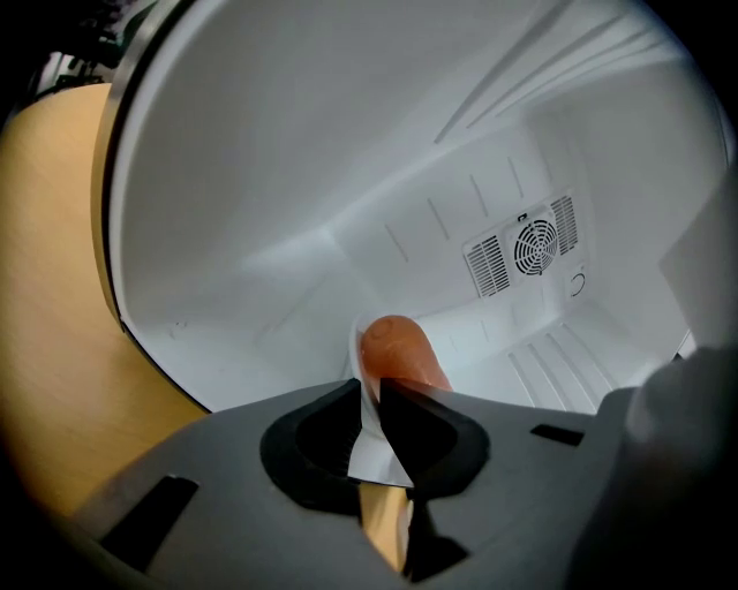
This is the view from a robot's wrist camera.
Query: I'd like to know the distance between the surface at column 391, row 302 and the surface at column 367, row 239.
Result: 10.1cm
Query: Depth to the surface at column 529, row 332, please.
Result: 25.6cm
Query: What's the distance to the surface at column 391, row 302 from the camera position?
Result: 26.0cm
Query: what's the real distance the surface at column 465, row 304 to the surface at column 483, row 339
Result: 9.2cm
